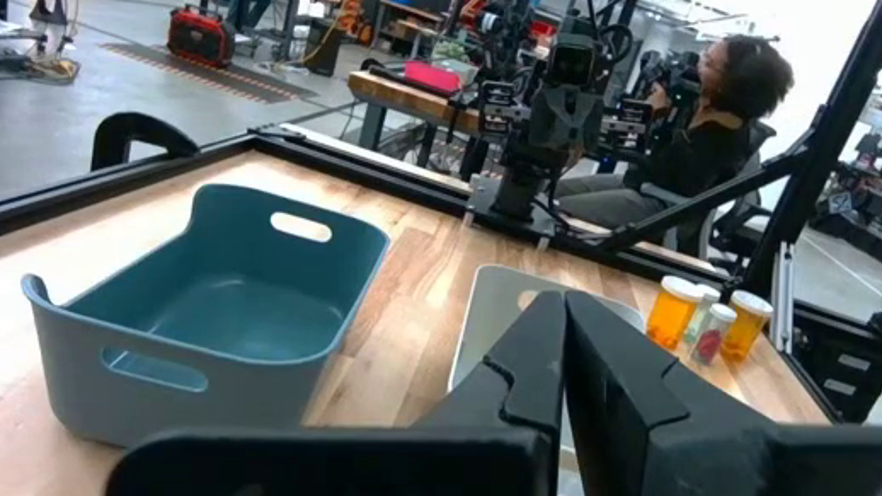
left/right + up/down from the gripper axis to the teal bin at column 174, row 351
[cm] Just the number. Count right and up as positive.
(-17.1, -8.7)
